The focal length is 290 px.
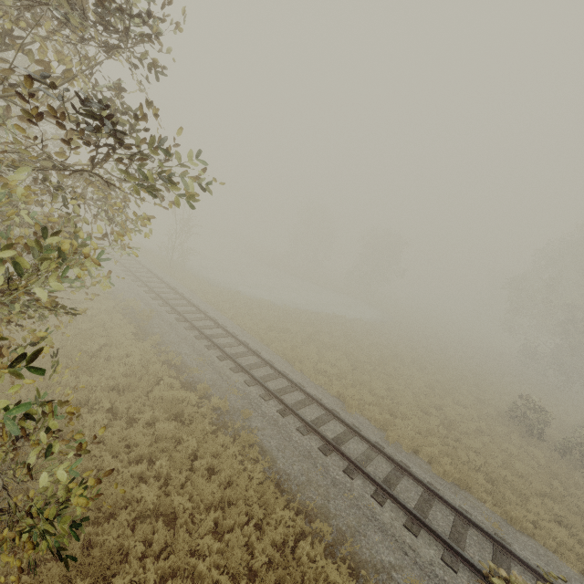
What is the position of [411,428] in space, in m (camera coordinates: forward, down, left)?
(13.41, 6.27, -5.51)

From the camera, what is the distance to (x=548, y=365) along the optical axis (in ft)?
91.5

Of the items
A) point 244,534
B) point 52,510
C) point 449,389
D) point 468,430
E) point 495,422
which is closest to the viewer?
point 52,510

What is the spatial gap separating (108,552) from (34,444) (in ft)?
16.5

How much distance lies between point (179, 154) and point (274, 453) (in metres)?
8.94

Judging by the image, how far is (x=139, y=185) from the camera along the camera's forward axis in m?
2.72

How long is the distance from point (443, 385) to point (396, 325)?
13.3 meters

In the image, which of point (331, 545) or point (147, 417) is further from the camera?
point (147, 417)

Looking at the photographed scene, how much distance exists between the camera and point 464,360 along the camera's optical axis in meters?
28.2

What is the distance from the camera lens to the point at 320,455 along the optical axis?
9336mm

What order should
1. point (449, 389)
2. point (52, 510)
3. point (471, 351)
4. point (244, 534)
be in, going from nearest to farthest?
point (52, 510) → point (244, 534) → point (449, 389) → point (471, 351)

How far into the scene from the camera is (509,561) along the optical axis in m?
7.77

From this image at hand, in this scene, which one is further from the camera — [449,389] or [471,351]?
[471,351]

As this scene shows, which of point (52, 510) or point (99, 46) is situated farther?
point (99, 46)

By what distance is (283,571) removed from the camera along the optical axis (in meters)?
6.30

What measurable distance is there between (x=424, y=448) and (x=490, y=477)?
9.98 ft

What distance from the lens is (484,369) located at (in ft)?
91.0

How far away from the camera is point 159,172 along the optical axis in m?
2.65

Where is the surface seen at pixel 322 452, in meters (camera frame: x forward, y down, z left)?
(9.46, 5.19, -0.99)

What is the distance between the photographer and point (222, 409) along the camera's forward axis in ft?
32.9
